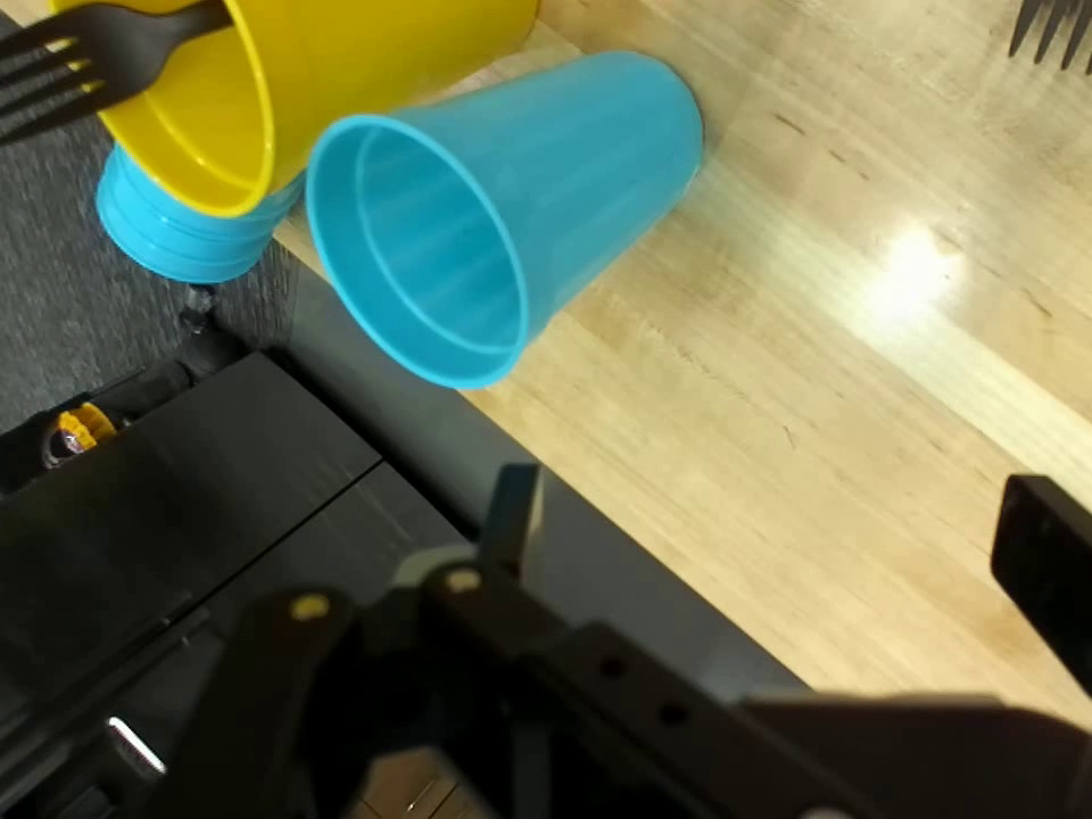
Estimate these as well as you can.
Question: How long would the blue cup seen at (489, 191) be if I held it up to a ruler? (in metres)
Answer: 0.117

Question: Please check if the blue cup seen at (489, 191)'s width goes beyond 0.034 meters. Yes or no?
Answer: yes

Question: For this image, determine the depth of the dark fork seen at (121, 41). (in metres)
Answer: 0.235

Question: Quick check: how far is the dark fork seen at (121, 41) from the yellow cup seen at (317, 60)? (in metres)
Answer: 0.068

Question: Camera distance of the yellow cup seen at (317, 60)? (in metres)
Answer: 0.213

